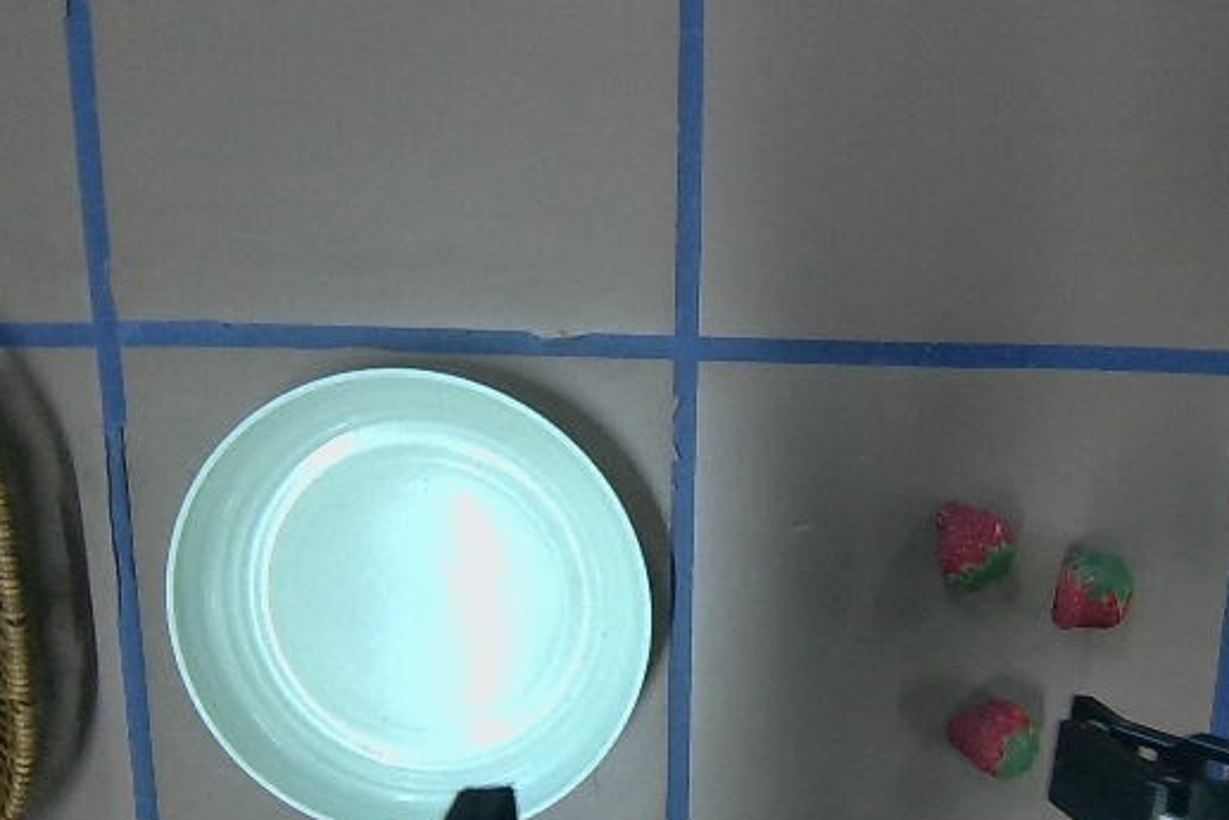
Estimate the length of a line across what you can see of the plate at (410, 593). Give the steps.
Actual span ~ 19.8 cm
Edges: (176, 652), (641, 551)
Span in pixels = sqrt((641 - 176)**2 + (652 - 551)**2) = 476 px
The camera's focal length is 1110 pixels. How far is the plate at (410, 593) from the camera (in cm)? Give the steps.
Distance = focal length * actual span / span in pixels = 1110 * 19.8 / 476 = 46.2 cm
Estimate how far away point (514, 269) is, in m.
0.447
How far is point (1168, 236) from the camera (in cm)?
44.5
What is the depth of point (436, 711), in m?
0.482
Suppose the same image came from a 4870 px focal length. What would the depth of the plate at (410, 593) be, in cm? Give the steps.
Distance = focal length * actual span / span in pixels = 4870 * 19.8 / 476 = 202.6 cm
